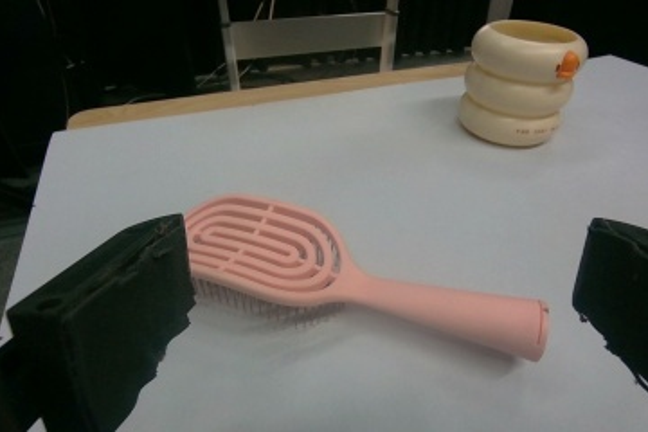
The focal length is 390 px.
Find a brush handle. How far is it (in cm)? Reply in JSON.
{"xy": [501, 321], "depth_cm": 19.3}
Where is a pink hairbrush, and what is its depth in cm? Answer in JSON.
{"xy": [267, 249], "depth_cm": 22.3}
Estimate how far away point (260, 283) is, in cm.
20.4
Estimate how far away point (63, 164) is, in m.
0.341
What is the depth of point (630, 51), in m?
1.091
